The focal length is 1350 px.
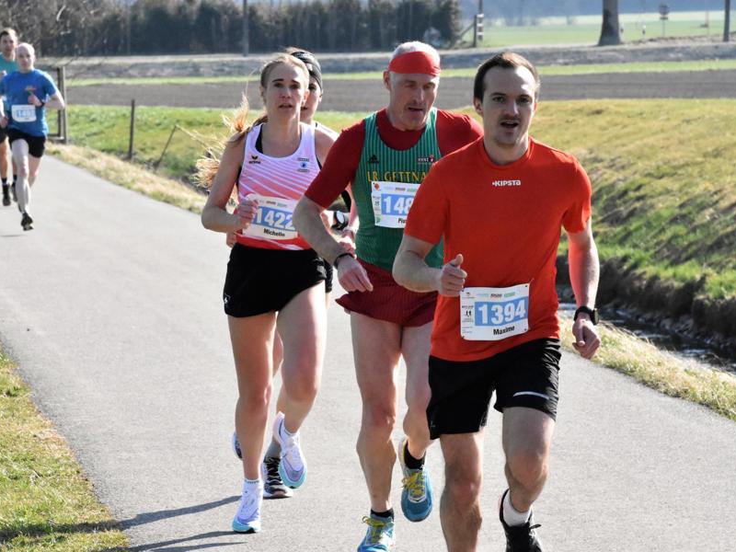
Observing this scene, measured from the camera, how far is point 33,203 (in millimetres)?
18033

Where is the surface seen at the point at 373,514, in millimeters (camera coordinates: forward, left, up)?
(5279, -23, -931)

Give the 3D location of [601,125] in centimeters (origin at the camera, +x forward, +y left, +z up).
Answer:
(2593, -445, 287)

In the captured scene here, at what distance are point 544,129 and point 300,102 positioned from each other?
21825 millimetres

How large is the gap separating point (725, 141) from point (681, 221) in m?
3.36

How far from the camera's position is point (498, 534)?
18.3ft

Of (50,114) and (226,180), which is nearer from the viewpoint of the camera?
(226,180)

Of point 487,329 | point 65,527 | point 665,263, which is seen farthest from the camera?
point 665,263

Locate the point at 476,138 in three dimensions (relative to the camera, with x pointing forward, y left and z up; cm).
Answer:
(550, -44, 56)

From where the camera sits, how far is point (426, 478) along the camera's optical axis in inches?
218

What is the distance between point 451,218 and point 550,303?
463 millimetres

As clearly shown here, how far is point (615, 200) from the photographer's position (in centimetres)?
2024

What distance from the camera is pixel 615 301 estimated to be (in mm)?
16885

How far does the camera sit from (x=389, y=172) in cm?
534

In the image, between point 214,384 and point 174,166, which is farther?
point 174,166

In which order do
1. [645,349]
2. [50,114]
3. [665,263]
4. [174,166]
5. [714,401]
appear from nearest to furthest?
[714,401] → [645,349] → [665,263] → [174,166] → [50,114]

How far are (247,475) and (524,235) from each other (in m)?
1.85

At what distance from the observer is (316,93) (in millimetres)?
6438

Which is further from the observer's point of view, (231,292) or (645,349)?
(645,349)

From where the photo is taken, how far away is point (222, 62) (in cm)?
7269

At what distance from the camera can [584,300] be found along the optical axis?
472 centimetres

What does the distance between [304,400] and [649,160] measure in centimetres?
1636

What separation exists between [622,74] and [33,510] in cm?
4251
